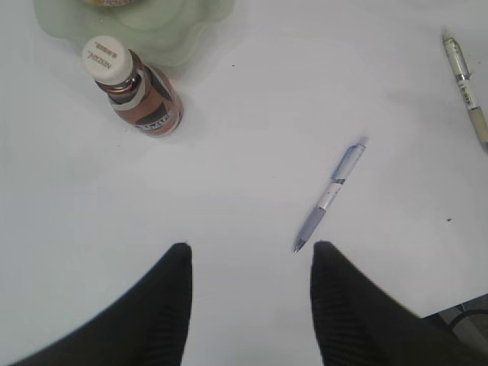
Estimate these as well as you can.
Input: left or right to line up w/ the blue-grey pen located at (332, 194)?
Output: right
Input: Along the direction of approach, how far does the blue-grey pen located at (332, 194) lie ahead of the tips (m)?
Output: 0.270
